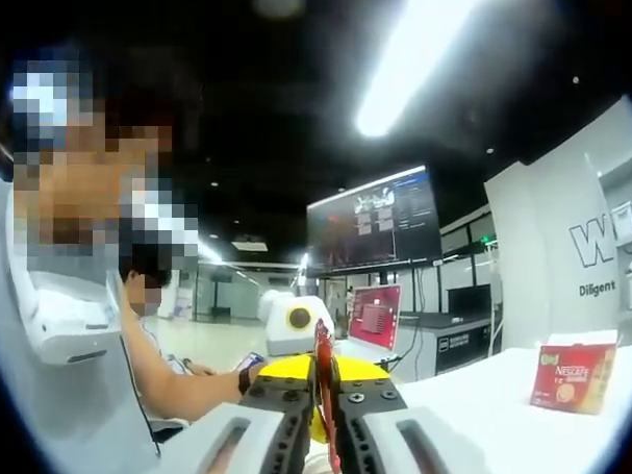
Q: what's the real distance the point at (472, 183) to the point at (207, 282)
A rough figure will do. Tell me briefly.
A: Best guess: 604 centimeters.
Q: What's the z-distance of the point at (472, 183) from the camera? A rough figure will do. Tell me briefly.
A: Somewhere near 246 centimeters.
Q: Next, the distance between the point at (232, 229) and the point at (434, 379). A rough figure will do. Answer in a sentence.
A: My estimate is 444 centimeters.
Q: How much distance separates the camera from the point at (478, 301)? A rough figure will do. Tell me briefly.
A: Approximately 247 centimeters.
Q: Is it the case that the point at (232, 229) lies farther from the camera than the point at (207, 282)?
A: nope
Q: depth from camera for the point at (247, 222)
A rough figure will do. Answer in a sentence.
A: The point at (247, 222) sits about 406 centimeters away.
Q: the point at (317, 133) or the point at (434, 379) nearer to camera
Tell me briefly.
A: The point at (434, 379), by the look of it.
